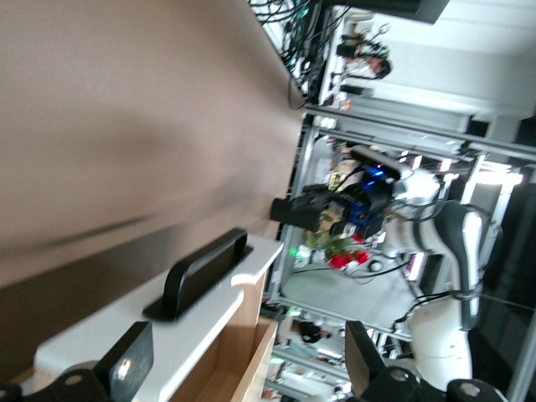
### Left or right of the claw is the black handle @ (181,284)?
left

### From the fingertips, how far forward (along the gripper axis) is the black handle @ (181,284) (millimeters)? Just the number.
112

